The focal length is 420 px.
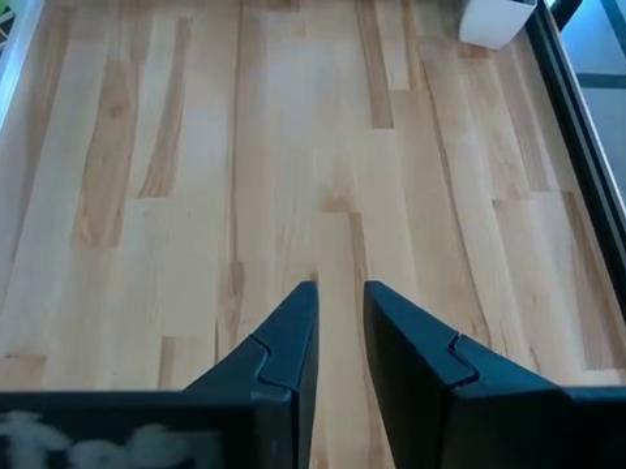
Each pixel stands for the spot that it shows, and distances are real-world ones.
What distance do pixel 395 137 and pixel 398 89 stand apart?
2.56 inches

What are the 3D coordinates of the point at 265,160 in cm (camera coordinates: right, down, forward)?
(-4.7, -7.2, 41.8)

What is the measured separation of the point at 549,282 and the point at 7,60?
0.573 meters

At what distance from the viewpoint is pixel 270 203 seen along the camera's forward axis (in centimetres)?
39.9

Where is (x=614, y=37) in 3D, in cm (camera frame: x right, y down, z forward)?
(129.4, -84.7, 181.4)

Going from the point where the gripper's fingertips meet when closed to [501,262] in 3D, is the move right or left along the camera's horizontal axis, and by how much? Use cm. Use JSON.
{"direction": "right", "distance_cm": 16.4}

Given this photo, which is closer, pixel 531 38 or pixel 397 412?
pixel 397 412

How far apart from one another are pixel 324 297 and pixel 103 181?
232mm

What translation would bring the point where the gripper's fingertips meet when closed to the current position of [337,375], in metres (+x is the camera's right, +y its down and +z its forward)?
(0.010, 0.096, 0.234)

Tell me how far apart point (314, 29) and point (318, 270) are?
295mm

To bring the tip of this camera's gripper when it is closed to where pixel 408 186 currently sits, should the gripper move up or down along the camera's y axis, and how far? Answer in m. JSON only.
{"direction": "up", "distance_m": 0.065}

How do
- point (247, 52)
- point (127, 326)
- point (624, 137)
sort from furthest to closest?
point (624, 137) > point (247, 52) > point (127, 326)

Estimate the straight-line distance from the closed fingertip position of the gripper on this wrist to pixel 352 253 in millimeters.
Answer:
278

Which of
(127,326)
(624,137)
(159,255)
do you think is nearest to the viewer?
(127,326)

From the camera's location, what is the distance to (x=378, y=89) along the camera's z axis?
0.464 meters

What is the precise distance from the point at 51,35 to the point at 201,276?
335 millimetres

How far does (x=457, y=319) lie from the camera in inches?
14.52

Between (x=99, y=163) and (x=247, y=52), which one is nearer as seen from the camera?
(x=99, y=163)

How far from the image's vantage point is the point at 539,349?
363mm

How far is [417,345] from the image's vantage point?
0.237ft

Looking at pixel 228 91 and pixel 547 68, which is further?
pixel 547 68

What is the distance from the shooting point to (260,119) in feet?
1.432

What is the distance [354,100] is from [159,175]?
0.704 ft

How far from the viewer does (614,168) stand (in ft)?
5.012

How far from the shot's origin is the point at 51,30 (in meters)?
0.464

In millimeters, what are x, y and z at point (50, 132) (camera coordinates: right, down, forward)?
(-259, -101, 413)

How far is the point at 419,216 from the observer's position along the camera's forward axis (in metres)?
0.405
